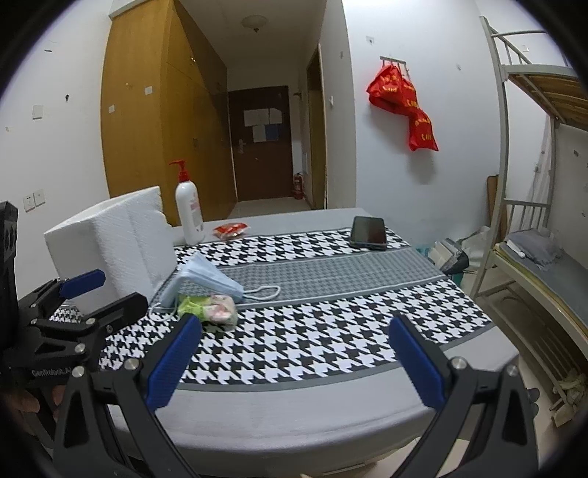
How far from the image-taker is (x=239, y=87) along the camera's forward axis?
3.033 m

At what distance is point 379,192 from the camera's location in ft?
4.570

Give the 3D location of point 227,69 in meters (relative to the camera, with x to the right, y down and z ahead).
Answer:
(-1.159, -3.127, 2.829)

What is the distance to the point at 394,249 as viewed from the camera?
0.410 metres

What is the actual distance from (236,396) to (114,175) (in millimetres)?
1838

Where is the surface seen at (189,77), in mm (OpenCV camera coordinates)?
(-978, -1614, 1461)

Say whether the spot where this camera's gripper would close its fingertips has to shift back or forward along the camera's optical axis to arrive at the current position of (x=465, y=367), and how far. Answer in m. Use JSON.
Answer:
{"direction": "back", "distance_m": 0.073}

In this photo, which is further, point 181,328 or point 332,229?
point 332,229

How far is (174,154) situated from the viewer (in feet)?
4.639

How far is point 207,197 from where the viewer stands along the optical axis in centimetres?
226.2

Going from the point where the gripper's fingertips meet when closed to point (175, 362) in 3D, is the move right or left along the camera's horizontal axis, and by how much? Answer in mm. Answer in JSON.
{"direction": "left", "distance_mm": 51}

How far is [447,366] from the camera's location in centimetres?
6.1

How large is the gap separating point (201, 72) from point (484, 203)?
3161 millimetres

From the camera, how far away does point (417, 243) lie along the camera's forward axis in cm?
159.1

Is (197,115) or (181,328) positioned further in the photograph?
(197,115)

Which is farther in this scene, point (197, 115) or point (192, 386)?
point (197, 115)

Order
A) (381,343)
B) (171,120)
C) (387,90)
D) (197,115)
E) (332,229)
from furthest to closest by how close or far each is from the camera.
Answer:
(197,115), (171,120), (387,90), (332,229), (381,343)

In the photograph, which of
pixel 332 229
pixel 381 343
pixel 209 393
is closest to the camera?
pixel 209 393

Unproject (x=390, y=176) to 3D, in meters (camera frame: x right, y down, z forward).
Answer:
(0.636, -0.489, 1.347)

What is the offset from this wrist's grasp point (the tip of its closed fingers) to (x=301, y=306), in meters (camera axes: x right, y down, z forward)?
(0.008, 0.036, 0.159)

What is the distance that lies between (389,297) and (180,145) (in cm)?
184.1

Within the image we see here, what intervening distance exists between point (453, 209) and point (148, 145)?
235.6cm

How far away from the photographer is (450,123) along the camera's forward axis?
1178mm

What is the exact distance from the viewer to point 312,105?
236.5 centimetres

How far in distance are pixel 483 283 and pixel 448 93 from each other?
1430mm

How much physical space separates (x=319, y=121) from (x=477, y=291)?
2461 millimetres

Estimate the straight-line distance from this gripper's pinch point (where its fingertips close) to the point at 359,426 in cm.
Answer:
12.1
